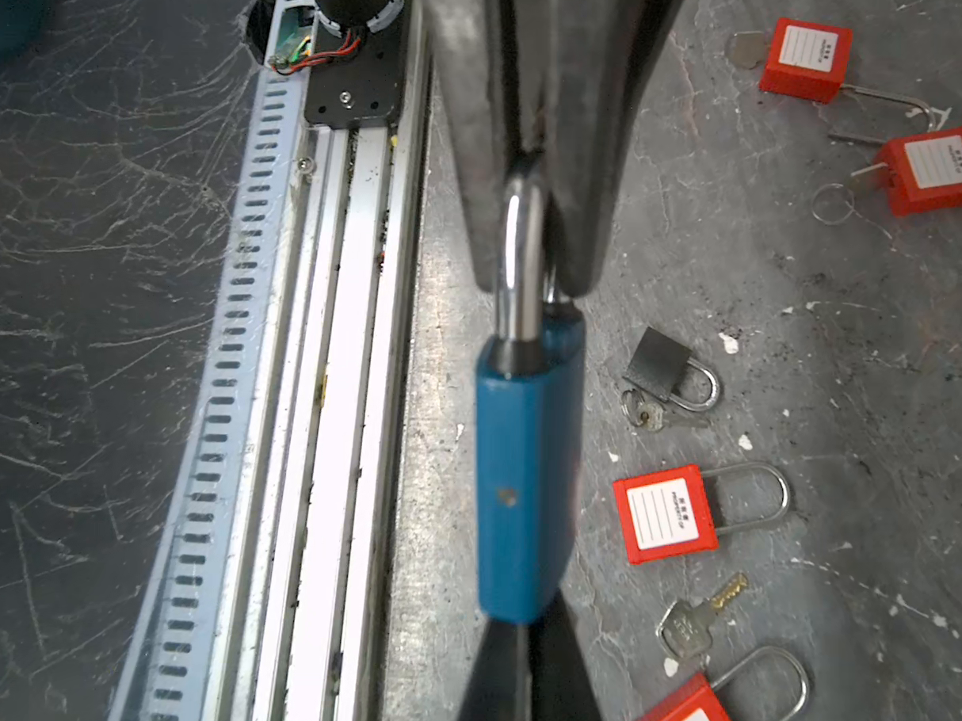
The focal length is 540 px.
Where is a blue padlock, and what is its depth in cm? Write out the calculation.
Position in the image: (532, 352)
Endpoints: (520, 624), (538, 163)
Size in pixels = sqrt((538 - 520)^2 + (624 - 163)^2) = 461 px
Physical size ≈ 6.2 cm
Depth = focal length * physical size / size in pixels = 540 * 6.2 / 461 = 7.3 cm
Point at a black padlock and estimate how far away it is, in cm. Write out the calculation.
Position in the image: (659, 363)
Endpoints: (634, 351), (718, 399)
Size in pixels = sqrt((718 - 634)^2 + (399 - 351)^2) = 97 px
Physical size ≈ 5.3 cm
Depth = focal length * physical size / size in pixels = 540 * 5.3 / 97 = 29.5 cm
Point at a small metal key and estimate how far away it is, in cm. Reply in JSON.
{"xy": [685, 623], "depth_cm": 27.1}
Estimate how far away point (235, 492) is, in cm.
32.4
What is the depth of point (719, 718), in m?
0.243
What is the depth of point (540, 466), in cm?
7.3
